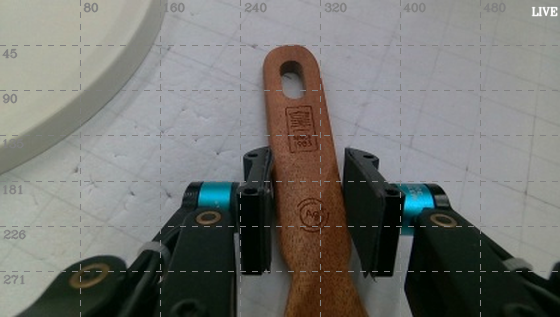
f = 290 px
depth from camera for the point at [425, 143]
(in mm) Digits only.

122

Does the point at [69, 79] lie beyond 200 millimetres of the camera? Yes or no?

no

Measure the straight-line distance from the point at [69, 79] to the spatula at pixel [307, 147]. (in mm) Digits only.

100

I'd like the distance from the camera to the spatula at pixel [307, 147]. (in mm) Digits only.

95

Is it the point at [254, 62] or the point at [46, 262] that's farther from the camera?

point at [254, 62]

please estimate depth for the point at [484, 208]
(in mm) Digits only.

112

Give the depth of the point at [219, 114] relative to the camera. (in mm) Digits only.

124

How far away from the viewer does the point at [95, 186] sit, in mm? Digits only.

110

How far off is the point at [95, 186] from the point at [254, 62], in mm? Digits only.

85

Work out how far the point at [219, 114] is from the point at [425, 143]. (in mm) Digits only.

89

